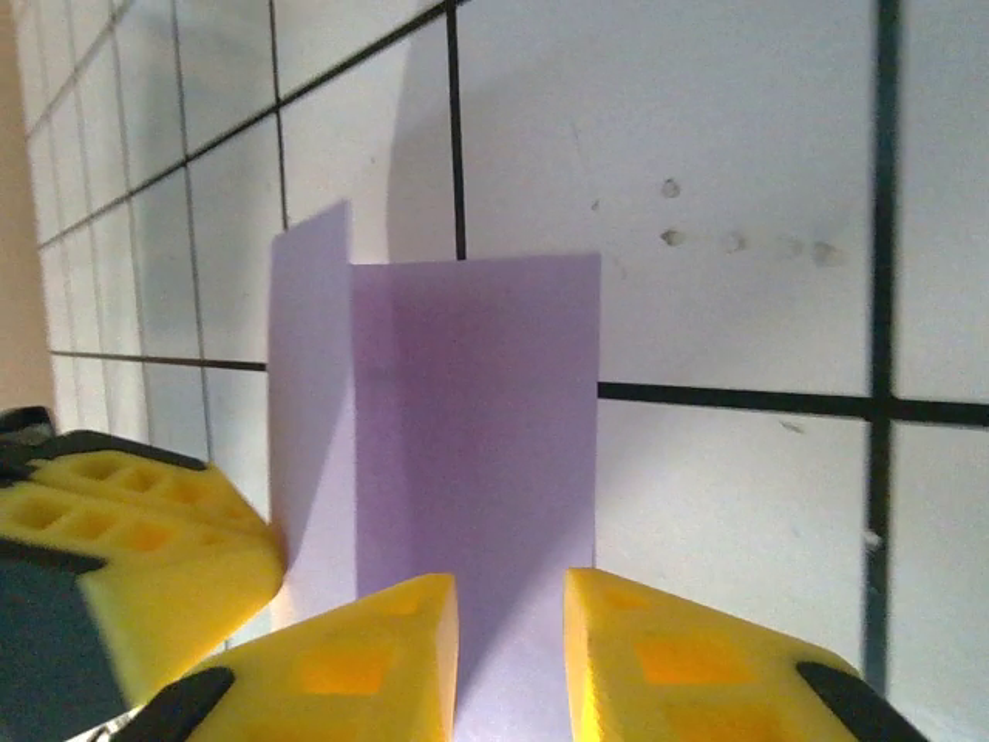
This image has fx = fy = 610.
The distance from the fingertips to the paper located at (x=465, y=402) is 3.3 in.
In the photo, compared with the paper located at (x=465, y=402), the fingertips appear lower.
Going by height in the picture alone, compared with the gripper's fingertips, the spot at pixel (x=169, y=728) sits lower.
